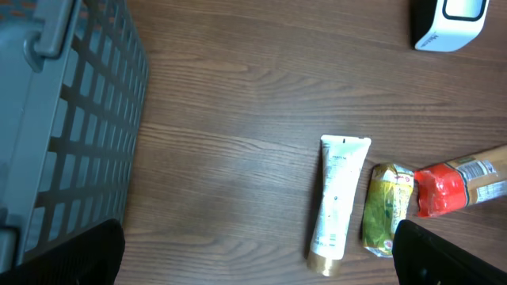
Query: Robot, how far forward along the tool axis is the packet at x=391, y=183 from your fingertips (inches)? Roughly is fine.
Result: That'd be 10 inches.
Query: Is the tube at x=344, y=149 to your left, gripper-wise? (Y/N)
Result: N
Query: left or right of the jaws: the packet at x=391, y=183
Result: The answer is right.
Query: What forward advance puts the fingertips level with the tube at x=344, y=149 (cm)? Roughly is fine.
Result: The tube at x=344, y=149 is 28 centimetres ahead.
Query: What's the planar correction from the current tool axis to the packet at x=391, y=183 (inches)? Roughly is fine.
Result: Shift 8 inches right and 6 inches down.
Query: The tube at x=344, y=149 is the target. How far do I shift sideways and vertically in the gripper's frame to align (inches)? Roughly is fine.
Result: Move the gripper 5 inches right and 4 inches down.
